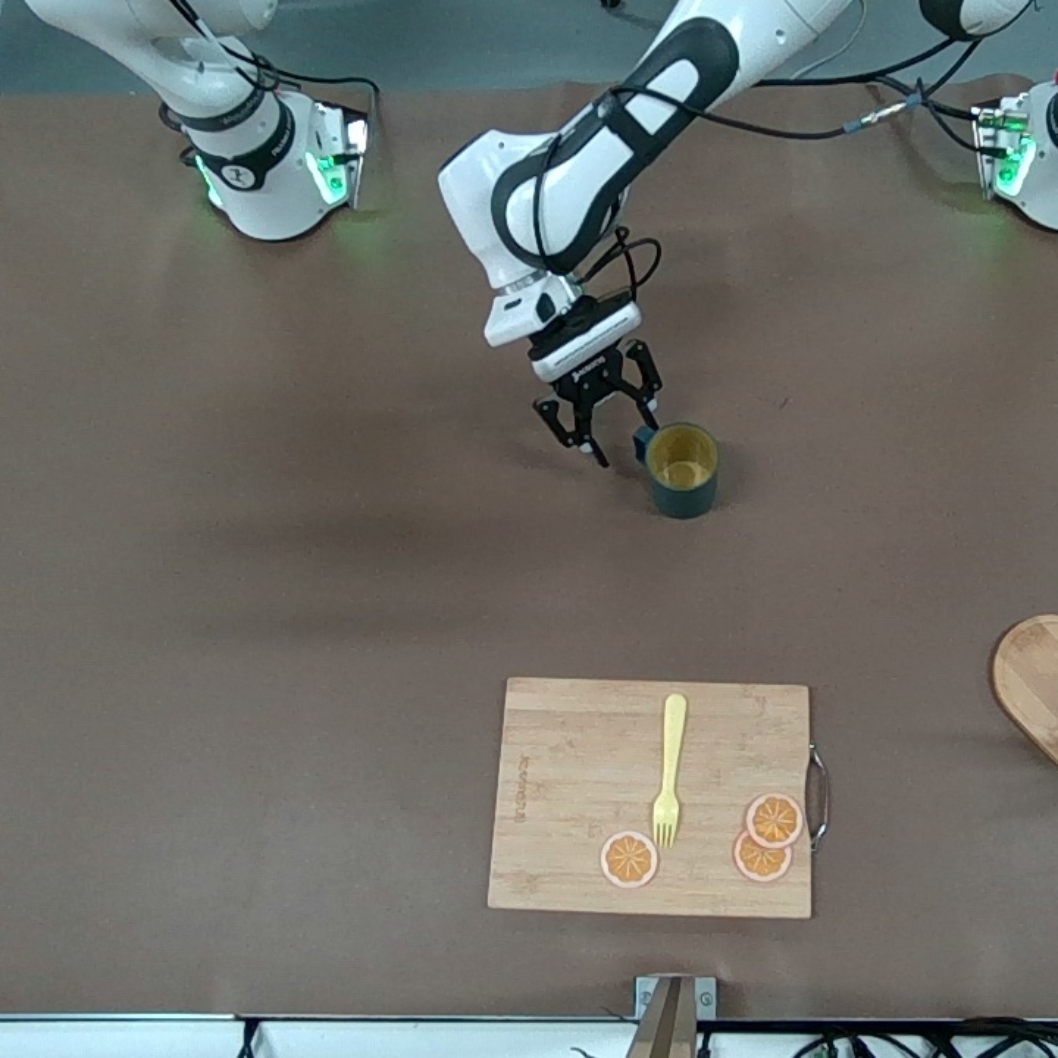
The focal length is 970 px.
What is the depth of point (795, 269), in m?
1.264
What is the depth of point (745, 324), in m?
1.234
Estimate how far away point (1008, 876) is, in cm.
99.4
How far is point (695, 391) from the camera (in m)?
1.202
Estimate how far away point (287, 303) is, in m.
1.259
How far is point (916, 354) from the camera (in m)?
1.220
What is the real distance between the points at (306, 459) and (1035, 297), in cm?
93.9
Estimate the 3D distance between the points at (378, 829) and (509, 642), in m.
0.239
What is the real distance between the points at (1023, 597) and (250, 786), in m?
0.880
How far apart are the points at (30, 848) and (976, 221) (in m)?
1.344
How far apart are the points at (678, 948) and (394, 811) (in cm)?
33.0
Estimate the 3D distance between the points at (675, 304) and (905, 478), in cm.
36.5
